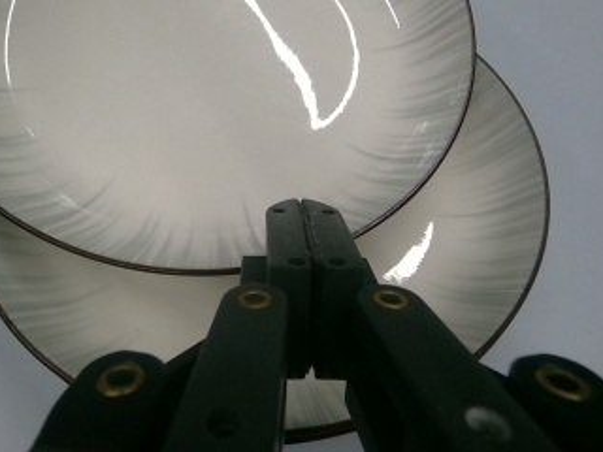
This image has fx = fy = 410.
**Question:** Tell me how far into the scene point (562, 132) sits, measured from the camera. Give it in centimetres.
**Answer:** 19.5cm

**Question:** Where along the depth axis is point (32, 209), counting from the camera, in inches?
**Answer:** 4.6in

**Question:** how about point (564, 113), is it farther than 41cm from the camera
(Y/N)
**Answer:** N

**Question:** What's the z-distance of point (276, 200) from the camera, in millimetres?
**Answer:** 157mm

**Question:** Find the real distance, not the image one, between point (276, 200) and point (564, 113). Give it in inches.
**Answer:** 5.7in

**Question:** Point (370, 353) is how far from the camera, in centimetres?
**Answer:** 6.6cm

